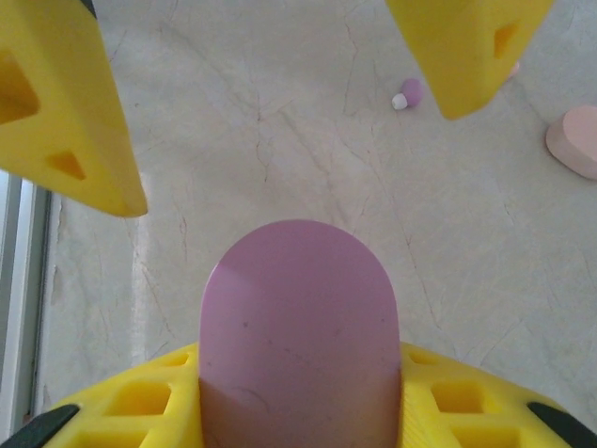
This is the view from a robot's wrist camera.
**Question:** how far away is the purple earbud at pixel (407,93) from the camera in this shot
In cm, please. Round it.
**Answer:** About 29 cm from the camera.

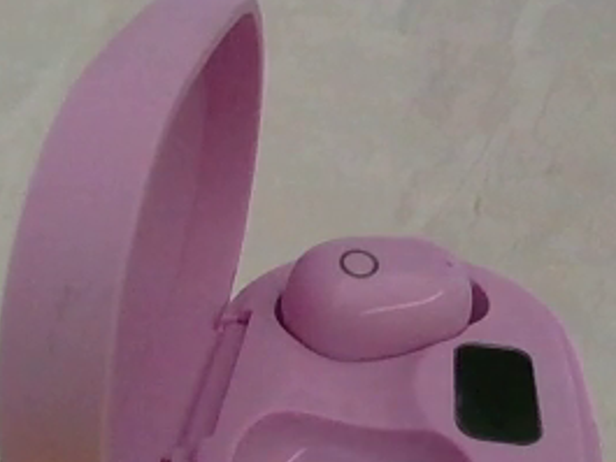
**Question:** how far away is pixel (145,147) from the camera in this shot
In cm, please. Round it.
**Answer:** About 6 cm from the camera.

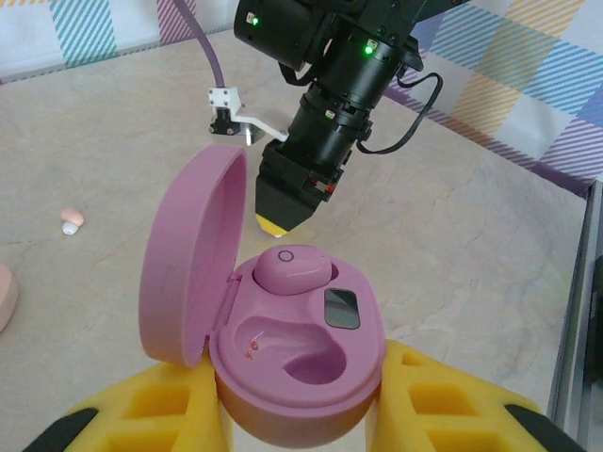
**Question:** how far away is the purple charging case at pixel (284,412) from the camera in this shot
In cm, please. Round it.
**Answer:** About 7 cm from the camera.

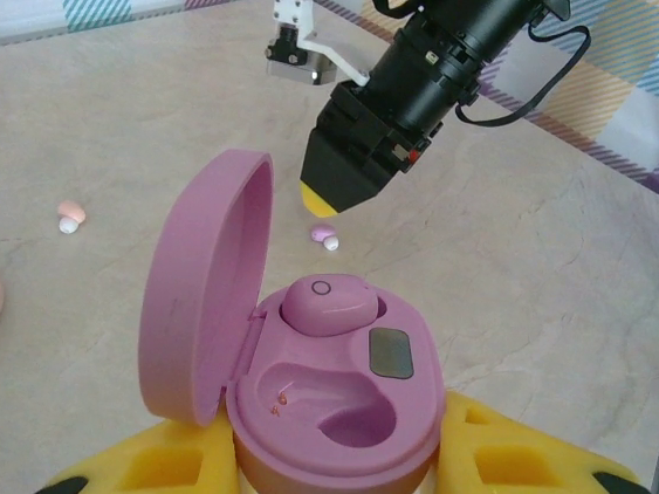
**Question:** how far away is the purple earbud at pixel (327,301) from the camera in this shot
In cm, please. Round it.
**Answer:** About 10 cm from the camera.

